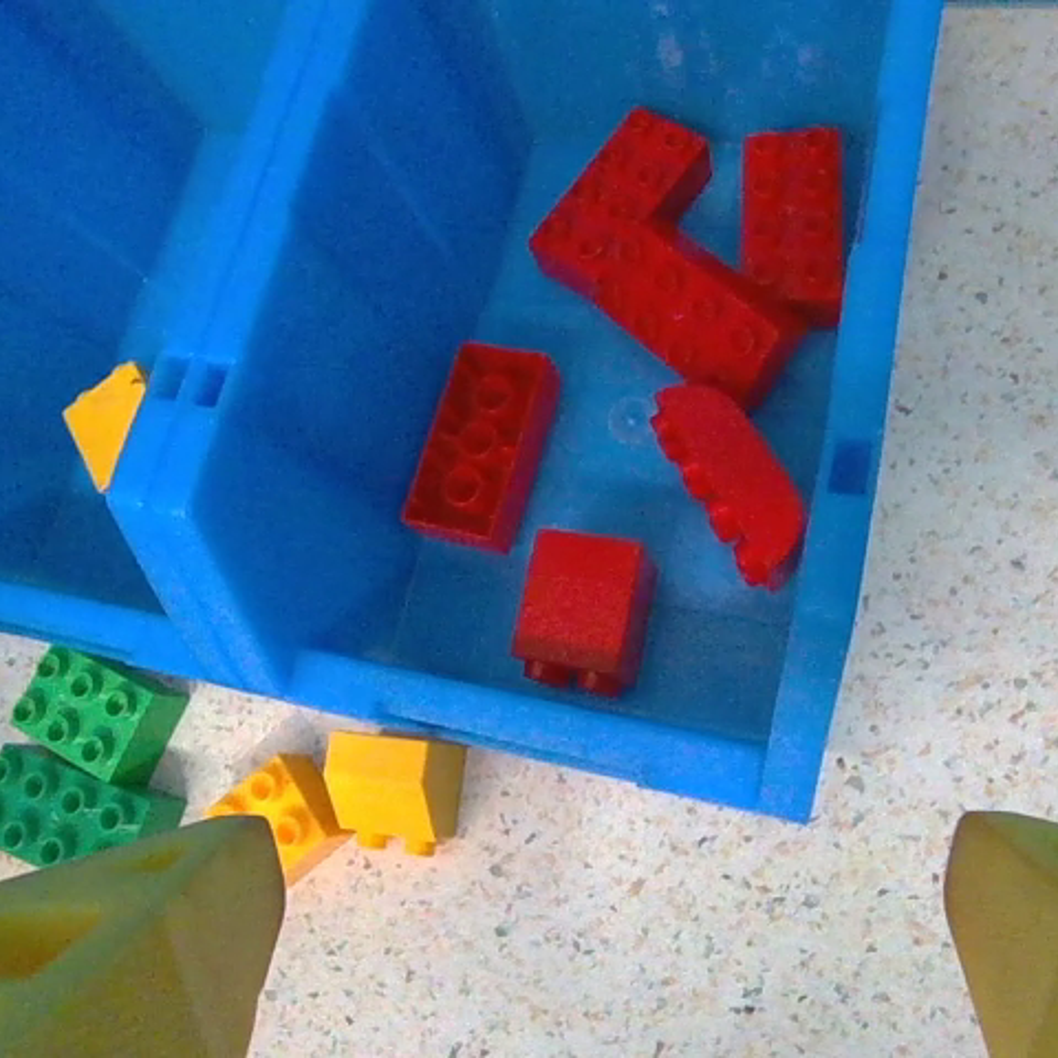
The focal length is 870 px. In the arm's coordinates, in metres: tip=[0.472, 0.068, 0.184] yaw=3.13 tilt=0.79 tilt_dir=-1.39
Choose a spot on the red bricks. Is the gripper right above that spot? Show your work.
Red bricks: at (479, 441)
Where the gripper would land: (719, 834)
Offset right in the picture ≈ -0.070 m
Offset up in the picture ≈ 0.121 m
Picture right, in the arm's axes = (cos(yaw), sin(yaw)) = (cos(3.13), sin(3.13)) = (-1.000, 0.012)
Picture up, in the arm's axes = (-sin(yaw), cos(yaw)) = (-0.012, -1.000)
Move = offset right × picture right + offset up × picture up = -0.070 × (-1.000, 0.012) + 0.121 × (-0.012, -1.000) = (0.069, -0.122) m
Target = tip + move = (0.472, 0.068) + (0.069, -0.122) = (0.541, -0.054) m
Length of the move = √(0.069² + (-0.122)²) = 0.140 m
Lined up (within 0.02 m)? 0.140 ≥ 0.02, so no
